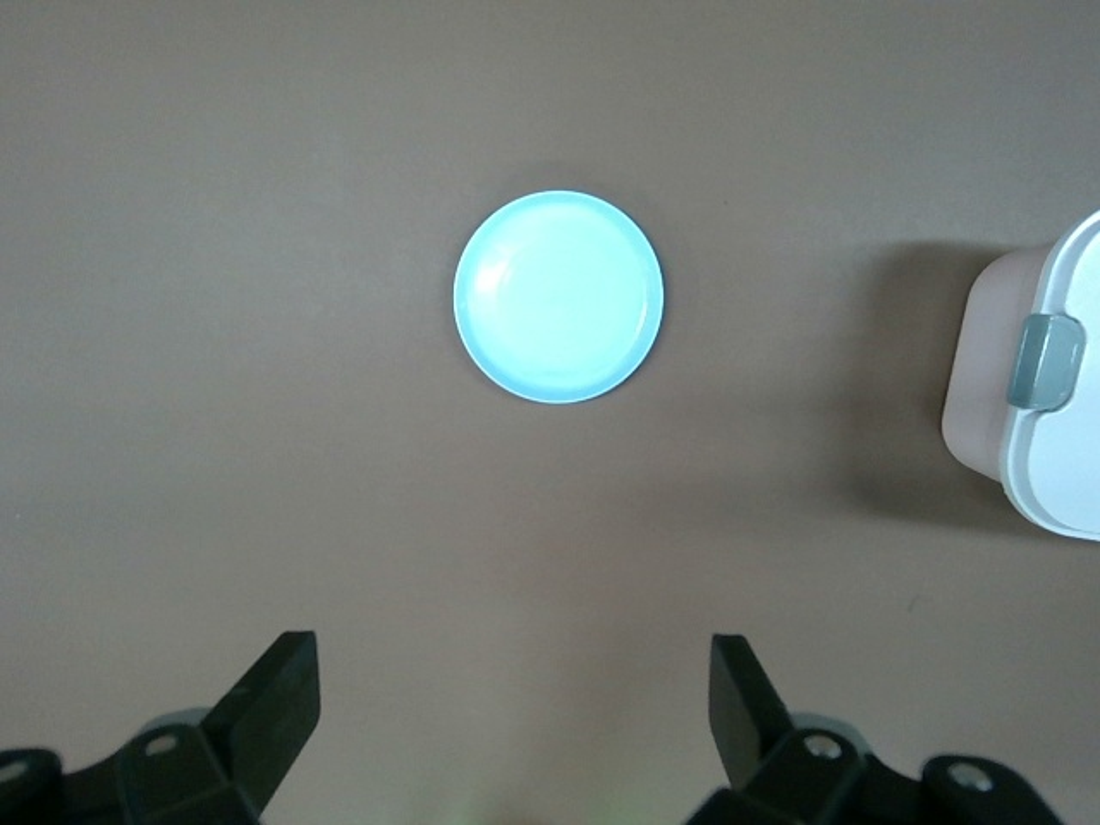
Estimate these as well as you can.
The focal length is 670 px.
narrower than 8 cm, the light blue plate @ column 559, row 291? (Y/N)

N.

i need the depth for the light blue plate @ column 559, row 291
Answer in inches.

Approximately 23.6 in.

